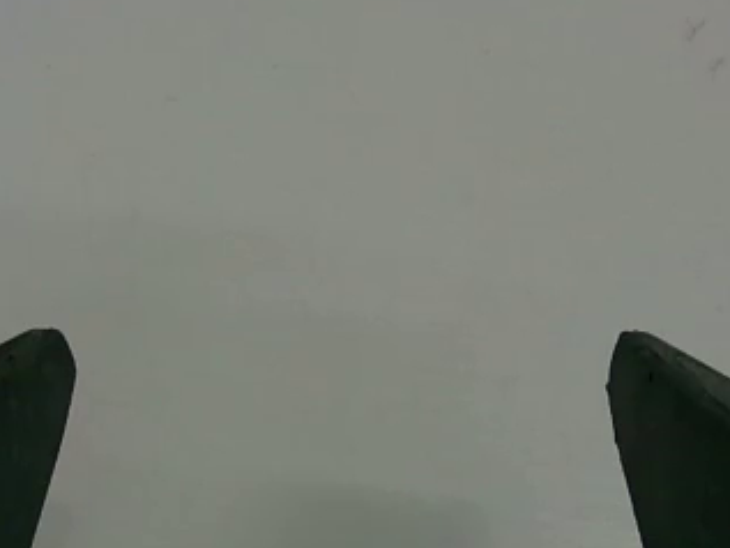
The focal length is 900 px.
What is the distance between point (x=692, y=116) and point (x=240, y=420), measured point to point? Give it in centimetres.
Approximately 16.8 cm.
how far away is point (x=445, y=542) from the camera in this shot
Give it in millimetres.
Approximately 215 mm.
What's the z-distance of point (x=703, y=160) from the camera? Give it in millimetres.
Approximately 272 mm.
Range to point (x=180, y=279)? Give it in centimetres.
Approximately 25.6 cm.
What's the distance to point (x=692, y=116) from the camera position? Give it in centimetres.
Approximately 28.2 cm.
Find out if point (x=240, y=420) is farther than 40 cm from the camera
No.
